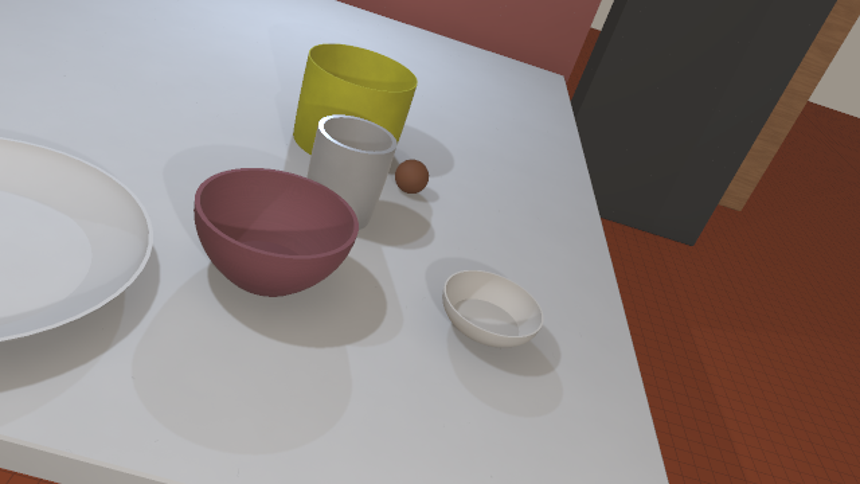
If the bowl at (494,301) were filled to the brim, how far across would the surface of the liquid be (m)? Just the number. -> 0.09
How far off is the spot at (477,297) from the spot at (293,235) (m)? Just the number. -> 0.18
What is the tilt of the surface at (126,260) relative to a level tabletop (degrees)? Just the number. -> 32
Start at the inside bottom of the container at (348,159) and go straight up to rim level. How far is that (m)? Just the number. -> 0.09
